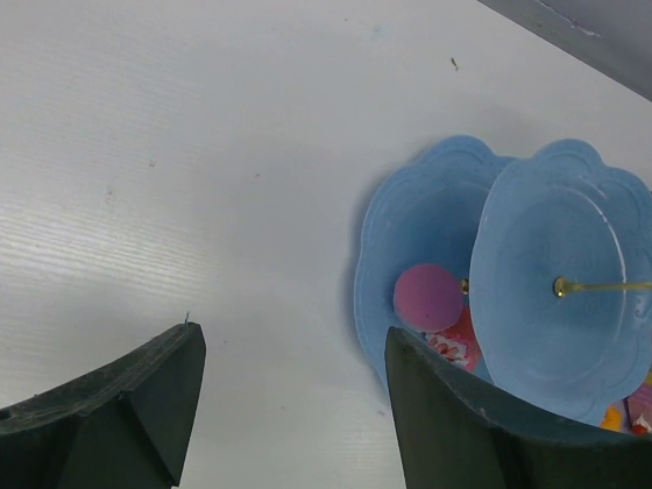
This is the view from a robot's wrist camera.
Am I to the right of the pink ball at (x=427, y=296), meaning I should slide left?
A) No B) Yes

A

how far in front of the tool tip is the pink ball at (x=427, y=296), along the approach
A) 20.2 centimetres B) 13.9 centimetres C) 9.6 centimetres D) 6.6 centimetres

B

